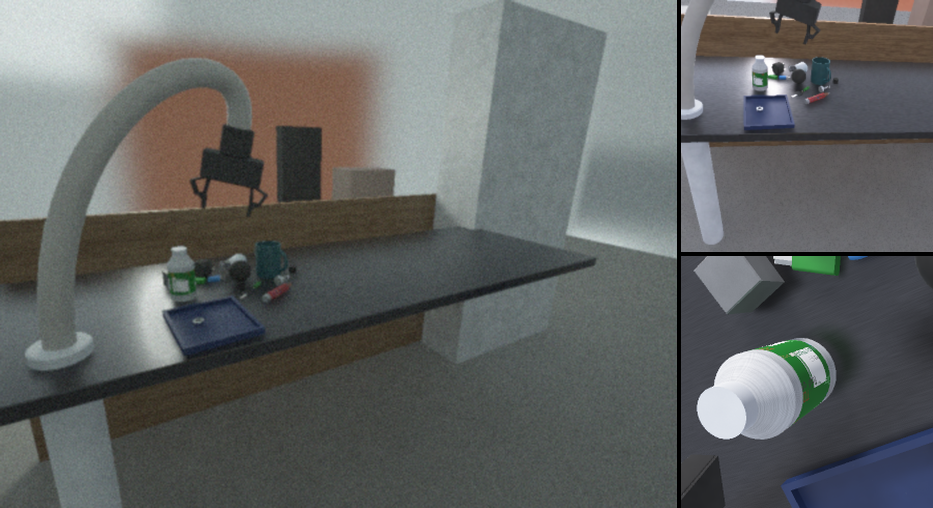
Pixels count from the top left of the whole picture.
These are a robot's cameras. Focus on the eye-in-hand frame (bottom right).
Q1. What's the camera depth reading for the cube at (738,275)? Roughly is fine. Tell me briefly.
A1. That's 29 centimeters.

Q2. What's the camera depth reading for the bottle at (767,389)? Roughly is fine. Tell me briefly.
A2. That's 23 centimeters.

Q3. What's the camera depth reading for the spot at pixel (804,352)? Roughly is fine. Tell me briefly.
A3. That's 28 centimeters.

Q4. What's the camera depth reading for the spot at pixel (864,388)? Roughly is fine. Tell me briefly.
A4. That's 31 centimeters.

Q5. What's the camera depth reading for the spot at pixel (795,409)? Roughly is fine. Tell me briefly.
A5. That's 25 centimeters.

